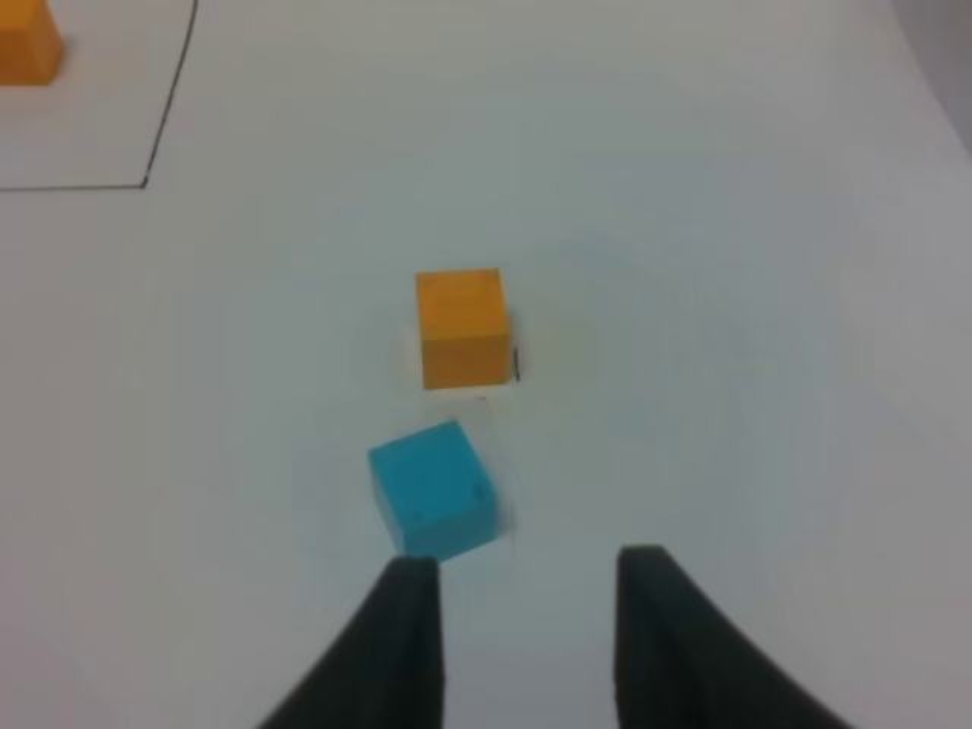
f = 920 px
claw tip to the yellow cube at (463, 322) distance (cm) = 30.4
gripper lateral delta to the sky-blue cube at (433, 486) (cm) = 1.8 left
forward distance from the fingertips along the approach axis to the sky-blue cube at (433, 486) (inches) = 8.7
